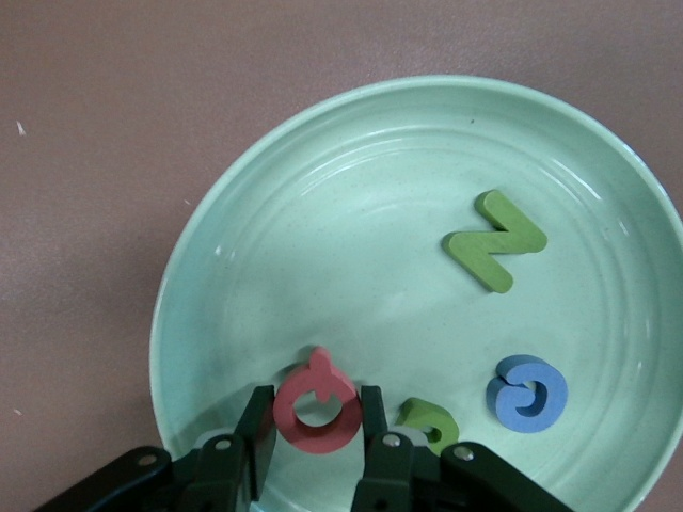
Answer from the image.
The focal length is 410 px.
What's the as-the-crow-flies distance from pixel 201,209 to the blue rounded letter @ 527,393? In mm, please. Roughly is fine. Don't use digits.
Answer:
one hundred forty-four millimetres
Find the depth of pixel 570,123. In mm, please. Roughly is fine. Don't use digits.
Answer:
one hundred thirty-six millimetres
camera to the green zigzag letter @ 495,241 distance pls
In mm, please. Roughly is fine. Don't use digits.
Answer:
one hundred fifty-six millimetres
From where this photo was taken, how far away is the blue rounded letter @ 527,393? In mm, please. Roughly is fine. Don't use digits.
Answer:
one hundred sixty-seven millimetres
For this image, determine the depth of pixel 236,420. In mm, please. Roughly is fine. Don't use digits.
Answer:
one hundred sixty-one millimetres
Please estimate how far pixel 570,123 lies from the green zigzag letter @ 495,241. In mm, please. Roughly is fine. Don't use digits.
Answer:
forty-seven millimetres
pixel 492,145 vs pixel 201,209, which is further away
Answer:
pixel 492,145
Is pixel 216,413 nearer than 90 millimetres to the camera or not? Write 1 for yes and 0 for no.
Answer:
0
